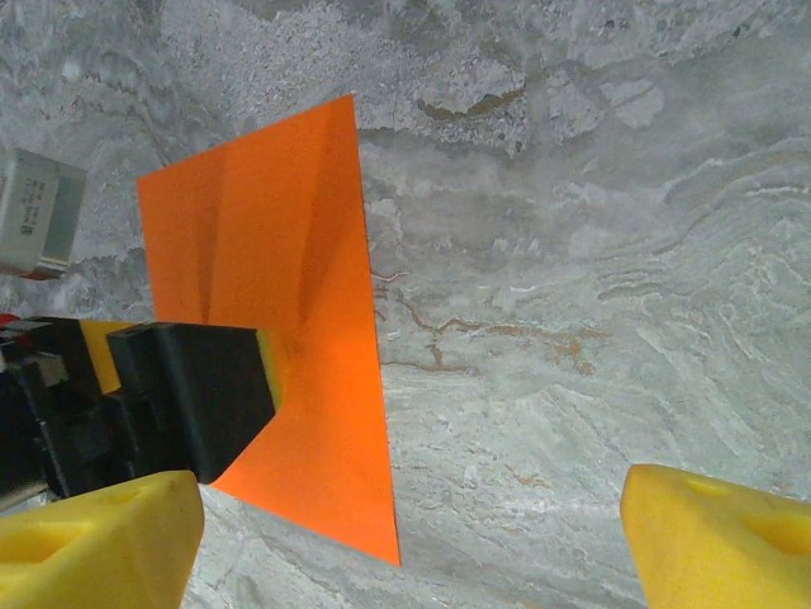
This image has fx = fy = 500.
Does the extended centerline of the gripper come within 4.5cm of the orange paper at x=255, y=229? No.
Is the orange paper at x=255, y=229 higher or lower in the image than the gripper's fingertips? Higher.
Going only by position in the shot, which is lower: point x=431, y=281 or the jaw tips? The jaw tips.
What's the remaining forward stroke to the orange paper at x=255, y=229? 16.6cm.
